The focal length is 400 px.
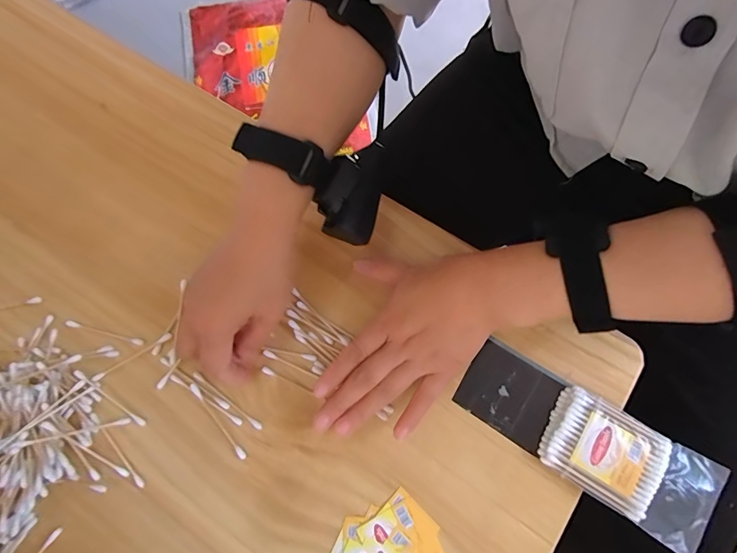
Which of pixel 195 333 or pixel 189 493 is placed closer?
pixel 195 333

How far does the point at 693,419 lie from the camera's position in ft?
0.996

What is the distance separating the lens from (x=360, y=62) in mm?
267

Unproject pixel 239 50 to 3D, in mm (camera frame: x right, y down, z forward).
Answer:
(-335, -596, 1058)

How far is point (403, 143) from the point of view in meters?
0.422

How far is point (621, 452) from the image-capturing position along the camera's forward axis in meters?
0.281

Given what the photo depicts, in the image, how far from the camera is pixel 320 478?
0.311 m

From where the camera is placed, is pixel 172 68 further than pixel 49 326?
Yes

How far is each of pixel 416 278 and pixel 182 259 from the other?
0.740 ft

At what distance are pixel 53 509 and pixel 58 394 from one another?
0.084 m

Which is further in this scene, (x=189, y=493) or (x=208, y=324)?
(x=189, y=493)

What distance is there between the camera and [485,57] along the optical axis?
37.8 cm

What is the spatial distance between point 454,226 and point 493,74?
0.501 feet

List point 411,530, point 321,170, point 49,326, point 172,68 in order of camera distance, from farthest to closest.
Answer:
1. point 172,68
2. point 49,326
3. point 411,530
4. point 321,170

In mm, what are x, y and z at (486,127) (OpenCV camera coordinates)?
(121, -151, 398)

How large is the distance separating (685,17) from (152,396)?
0.413 metres

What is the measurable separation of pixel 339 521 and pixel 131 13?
1.319m

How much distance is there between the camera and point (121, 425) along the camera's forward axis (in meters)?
0.333

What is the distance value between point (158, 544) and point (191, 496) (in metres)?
0.040

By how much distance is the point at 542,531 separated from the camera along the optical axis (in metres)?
0.288

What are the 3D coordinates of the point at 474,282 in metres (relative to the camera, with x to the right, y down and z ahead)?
(0.074, 0.004, 0.275)

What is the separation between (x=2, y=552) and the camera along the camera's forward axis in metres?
0.315

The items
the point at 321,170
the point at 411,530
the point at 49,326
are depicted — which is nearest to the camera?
the point at 321,170
